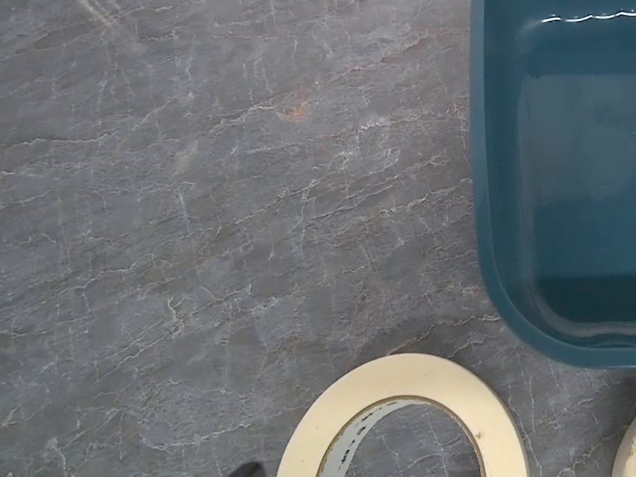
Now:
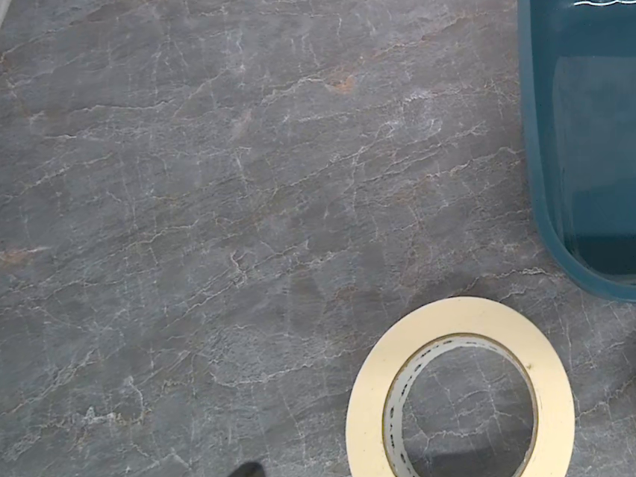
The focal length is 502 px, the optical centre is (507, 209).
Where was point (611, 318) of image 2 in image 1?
[579, 371]
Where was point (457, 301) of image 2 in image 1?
[401, 359]
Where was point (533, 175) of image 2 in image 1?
[479, 220]
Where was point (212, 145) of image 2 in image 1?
[155, 180]
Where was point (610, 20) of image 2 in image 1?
[583, 37]
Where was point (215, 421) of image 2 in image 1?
out of view
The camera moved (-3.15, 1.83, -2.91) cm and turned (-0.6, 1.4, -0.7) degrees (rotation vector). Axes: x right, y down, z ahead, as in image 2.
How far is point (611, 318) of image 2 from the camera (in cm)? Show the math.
Same point in image 1: (579, 371)
Lens distortion: small, but non-square pixels can throw off triangulation
Depth by eye: about 30.4 cm
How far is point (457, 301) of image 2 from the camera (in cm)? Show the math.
Same point in image 1: (401, 359)
Lens distortion: small, but non-square pixels can throw off triangulation
Depth by eye: about 27.4 cm
